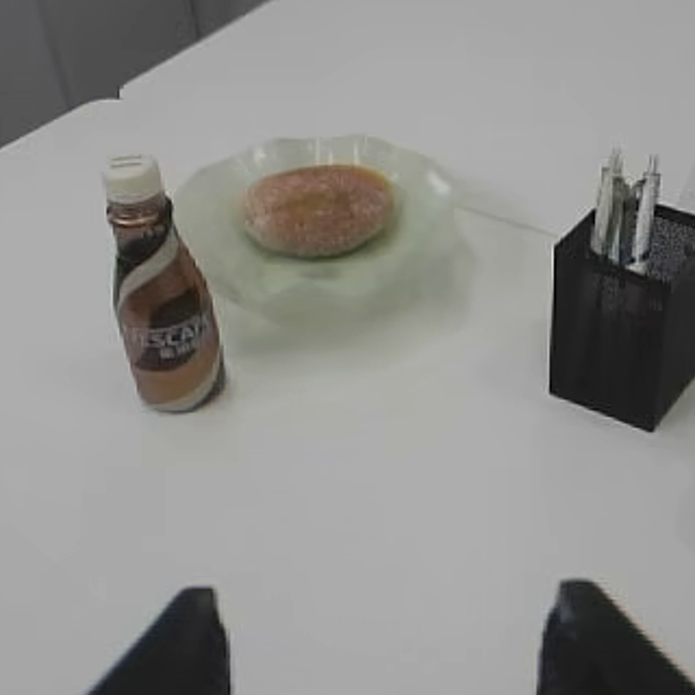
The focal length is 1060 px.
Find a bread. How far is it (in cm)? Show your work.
Pixel: (305, 213)
Opposite edges: (244, 211), (392, 211)
Span in the image = 392 − 244 = 148 px
Real span ≈ 11.1 cm
Distance = focal length × real span ÷ span in the image = 1060 × 11.1 ÷ 148 = 79.5 cm
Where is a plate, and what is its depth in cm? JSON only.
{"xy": [289, 289], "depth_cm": 76.8}
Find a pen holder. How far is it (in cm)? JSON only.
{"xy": [628, 329], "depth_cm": 61.3}
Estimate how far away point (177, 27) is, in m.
1.74
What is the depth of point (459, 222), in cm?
84.7
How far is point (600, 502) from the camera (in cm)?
60.8
